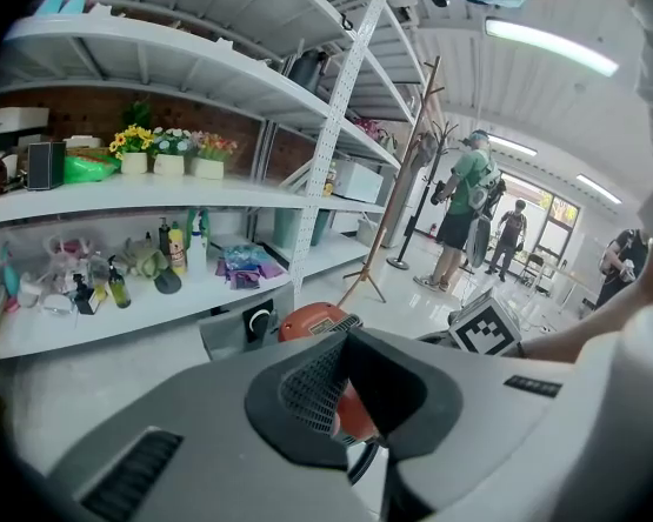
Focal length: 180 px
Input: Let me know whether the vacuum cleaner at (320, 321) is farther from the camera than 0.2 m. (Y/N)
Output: Y
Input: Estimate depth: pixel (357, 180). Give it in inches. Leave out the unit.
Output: 44.4
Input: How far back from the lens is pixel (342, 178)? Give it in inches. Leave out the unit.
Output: 44.0
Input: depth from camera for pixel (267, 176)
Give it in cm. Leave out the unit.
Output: 124.7
